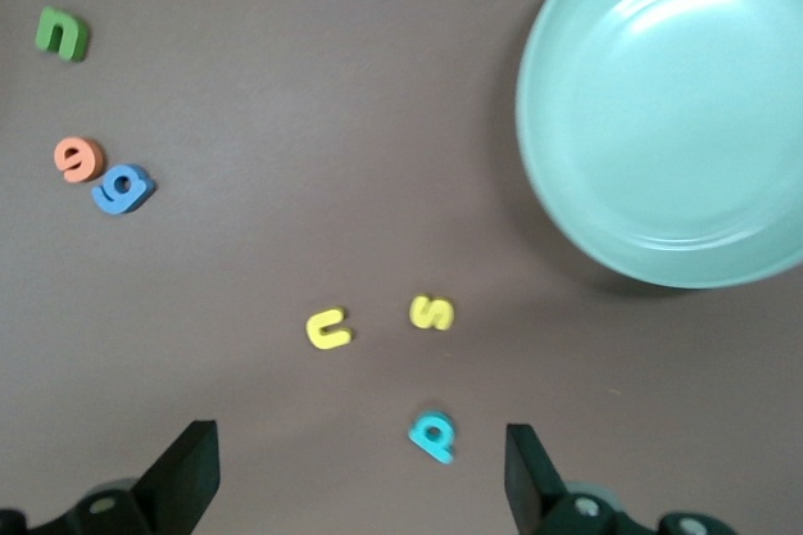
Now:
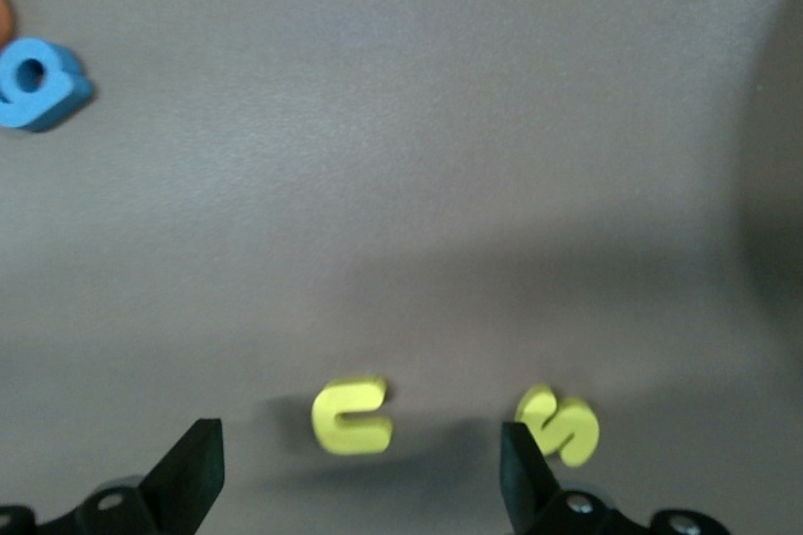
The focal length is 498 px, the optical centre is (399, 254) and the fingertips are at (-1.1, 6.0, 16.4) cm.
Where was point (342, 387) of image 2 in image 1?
[320, 314]
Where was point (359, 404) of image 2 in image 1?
[330, 322]
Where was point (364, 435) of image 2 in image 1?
[336, 337]
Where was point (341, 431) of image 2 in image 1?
[323, 337]
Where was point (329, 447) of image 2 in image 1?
[318, 345]
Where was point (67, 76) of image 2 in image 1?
[142, 181]
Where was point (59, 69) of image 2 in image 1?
[137, 178]
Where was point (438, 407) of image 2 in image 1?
[371, 315]
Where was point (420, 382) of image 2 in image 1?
[360, 304]
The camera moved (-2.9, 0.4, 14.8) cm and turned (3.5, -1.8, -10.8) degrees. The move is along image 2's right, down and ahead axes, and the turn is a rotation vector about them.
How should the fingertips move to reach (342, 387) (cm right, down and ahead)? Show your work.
Same point in image 1: (320, 314)
Lens distortion: small
Without the rotation = (320, 314) rotated by (-3.5, 1.8, 10.8) degrees = (323, 330)
Shift in y = 330 - 387 = -57 px
Pixels from centre = 330 - 254 = 76 px
Depth = (focal length * move down - pixels from centre * move ahead) / shift = (498 * 0.4 - 76 * 14.8) / (-57) = (199.2 - 1124.8) / (-57) = -925.6 / (-57) = 16.2 cm
Right of the camera = (x - centre x) * depth / focal length = (342 - 399) * 16.2 / 498 = -1.9 cm
Down from the camera = (y - centre y) * depth / focal length = (387 - 254) * 16.2 / 498 = 4.3 cm
Offset = (right, down, depth) - fingertips = (-1.9, 4.3, 16.2) - (-1.1, 6.0, 16.4) = (-0.8, -1.7, -0.2) cm
Is that point where the fingertips would close? maybe
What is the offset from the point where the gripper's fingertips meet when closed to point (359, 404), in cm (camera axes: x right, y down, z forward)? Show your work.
Same point in image 1: (330, 322)
Lens distortion: small
Without the rotation = (330, 322) rotated by (-3.5, 1.8, 10.8) degrees = (331, 340)
Shift in y = 340 - 404 = -64 px
Pixels from centre = 340 - 254 = 86 px
Depth = (focal length * move down - pixels from centre * move ahead) / shift = (498 * 0.4 - 86 * 14.8) / (-64) = (199.2 - 1272.8) / (-64) = -1073.6 / (-64) = 16.8 cm
Right of the camera = (x - centre x) * depth / focal length = (359 - 399) * 16.8 / 498 = -1.3 cm
Down from the camera = (y - centre y) * depth / focal length = (404 - 254) * 16.8 / 498 = 5.1 cm
Offset = (right, down, depth) - fingertips = (-1.3, 5.1, 16.8) - (-1.1, 6.0, 16.4) = (-0.2, -0.9, 0.4) cm
Is that point where the fingertips would close? yes
